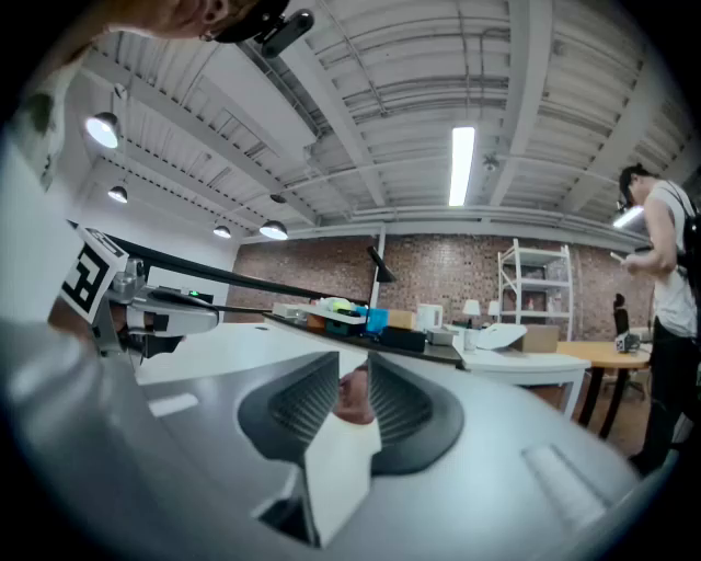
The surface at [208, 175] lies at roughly 272cm from the camera.
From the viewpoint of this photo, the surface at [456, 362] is 55cm away.
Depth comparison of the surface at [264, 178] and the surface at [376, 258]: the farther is the surface at [264, 178].
